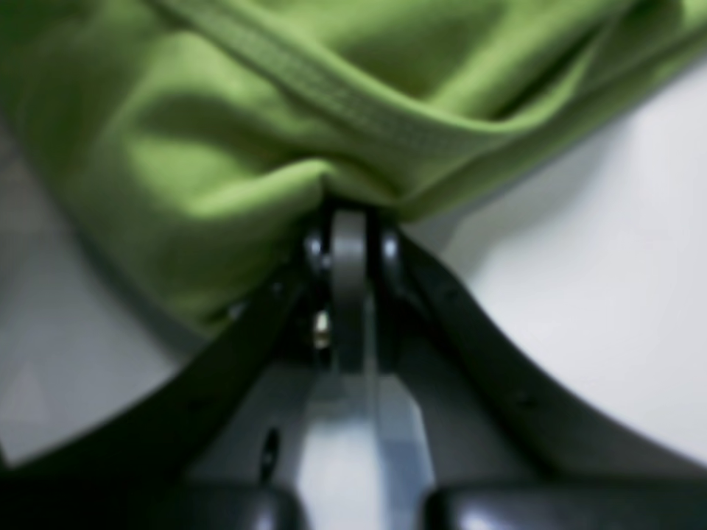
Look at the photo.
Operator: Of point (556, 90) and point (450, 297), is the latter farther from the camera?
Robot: no
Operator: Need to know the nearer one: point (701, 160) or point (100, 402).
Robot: point (701, 160)
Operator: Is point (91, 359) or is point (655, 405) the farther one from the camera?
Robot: point (91, 359)
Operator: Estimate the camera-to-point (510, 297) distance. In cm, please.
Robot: 10.6 cm
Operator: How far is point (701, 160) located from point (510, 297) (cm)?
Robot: 6.0 cm
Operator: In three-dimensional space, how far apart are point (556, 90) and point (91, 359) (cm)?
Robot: 15.1 cm
